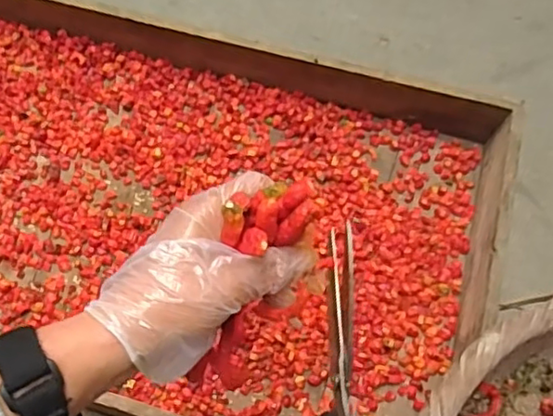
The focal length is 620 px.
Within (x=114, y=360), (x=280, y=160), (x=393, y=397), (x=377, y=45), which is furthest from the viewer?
(x=377, y=45)

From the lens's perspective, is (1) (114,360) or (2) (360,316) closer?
(1) (114,360)

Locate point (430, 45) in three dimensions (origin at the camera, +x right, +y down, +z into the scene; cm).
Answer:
(22.1, -23.7, 101.0)

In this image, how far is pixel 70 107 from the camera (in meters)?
0.83

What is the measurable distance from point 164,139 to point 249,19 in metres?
0.27

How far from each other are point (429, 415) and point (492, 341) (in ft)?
0.29

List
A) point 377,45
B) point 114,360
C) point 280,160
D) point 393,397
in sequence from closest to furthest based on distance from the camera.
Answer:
point 114,360, point 393,397, point 280,160, point 377,45

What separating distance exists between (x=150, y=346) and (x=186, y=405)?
1.399 feet

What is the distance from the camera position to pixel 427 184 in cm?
85.1

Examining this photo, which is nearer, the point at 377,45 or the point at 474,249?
the point at 474,249

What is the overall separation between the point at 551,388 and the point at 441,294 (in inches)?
6.31

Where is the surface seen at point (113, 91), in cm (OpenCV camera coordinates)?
(-23.0, -16.1, 85.6)

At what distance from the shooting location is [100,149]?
81.3 cm

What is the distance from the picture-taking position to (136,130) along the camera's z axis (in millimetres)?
830

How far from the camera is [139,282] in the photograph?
293 millimetres

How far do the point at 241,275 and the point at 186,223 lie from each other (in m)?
0.04

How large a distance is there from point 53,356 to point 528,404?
53.7 centimetres

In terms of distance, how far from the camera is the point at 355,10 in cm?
101.8

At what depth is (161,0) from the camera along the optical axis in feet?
3.25

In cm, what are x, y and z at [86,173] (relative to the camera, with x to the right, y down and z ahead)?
(-25.4, -4.6, 80.0)

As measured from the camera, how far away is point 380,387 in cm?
71.8

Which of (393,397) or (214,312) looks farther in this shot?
(393,397)

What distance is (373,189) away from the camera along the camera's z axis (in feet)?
2.74
